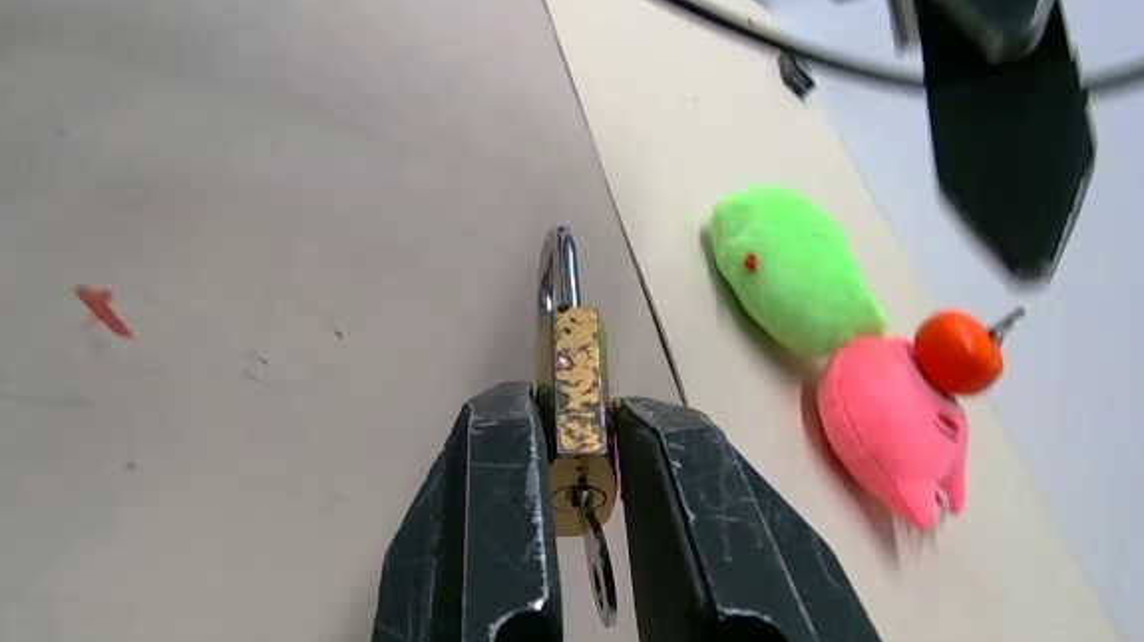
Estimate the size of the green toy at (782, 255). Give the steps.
True size ≈ 9.5 cm
Endpoints: (749, 187), (830, 353)
Size in the image = √((830 − 749)² + (353 − 187)²) = 185 px
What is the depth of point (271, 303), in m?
0.207
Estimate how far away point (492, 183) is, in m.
0.303
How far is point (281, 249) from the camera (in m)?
0.218
